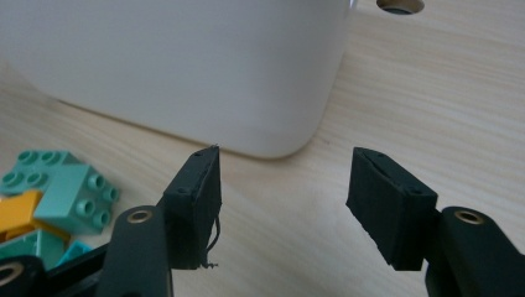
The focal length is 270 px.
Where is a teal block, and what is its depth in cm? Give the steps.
Pixel: (76, 204)
Opposite edges: (66, 231), (92, 168)
Size in pixels = sqrt((92 - 66)**2 + (231 - 168)**2) = 68 px
Real size ~ 3.7 cm
Depth = focal length * real size / size in pixels = 270 * 3.7 / 68 = 14.7 cm
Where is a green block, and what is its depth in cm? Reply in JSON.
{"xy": [30, 176], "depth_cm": 16.3}
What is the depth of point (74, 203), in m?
0.141
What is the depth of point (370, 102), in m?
0.210
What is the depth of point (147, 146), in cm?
19.7
